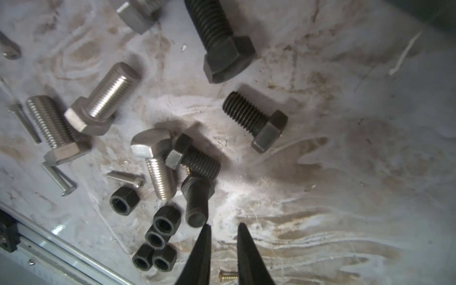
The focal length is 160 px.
Exchanging the silver bolt at [136, 181] with the black hex bolt at [265, 127], does the silver bolt at [136, 181] travel toward the image's right or left side?
right
If the silver bolt at [136, 181] were knocked directly away from the black hex bolt at [265, 127], would it slide toward the left or right edge of the picture?
left
If the robot collected items in top-down order as shown in the photo, which of the silver bolt at [136, 181] or the black hex bolt at [265, 127] would be collected later?
the silver bolt
